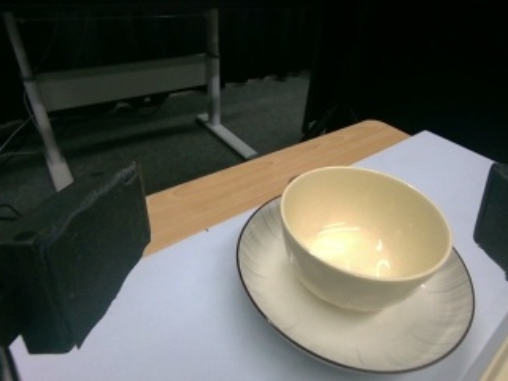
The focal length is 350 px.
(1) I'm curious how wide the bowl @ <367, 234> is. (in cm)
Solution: ~11.5 cm
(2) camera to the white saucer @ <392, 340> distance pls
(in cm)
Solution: ~23.9 cm
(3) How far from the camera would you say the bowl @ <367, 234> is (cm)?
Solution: ~30.5 cm
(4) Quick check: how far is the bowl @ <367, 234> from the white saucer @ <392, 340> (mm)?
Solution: ~93 mm
